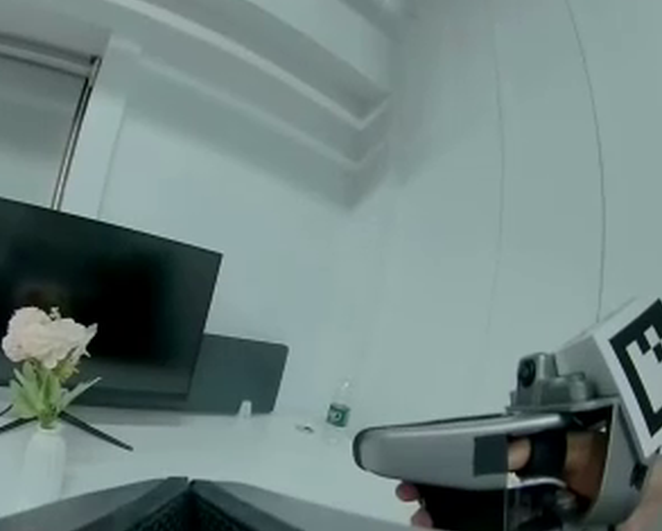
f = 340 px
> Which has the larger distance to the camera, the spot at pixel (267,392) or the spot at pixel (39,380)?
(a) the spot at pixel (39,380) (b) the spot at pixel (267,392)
(b)
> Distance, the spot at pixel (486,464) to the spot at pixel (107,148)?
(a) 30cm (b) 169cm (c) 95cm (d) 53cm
(c)
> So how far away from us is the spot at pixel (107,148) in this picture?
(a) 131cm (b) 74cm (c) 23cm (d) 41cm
(b)
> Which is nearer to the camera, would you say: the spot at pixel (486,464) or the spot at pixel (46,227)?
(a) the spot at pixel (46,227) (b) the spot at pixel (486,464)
(b)
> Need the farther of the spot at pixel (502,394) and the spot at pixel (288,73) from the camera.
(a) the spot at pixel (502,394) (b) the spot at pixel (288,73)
(b)
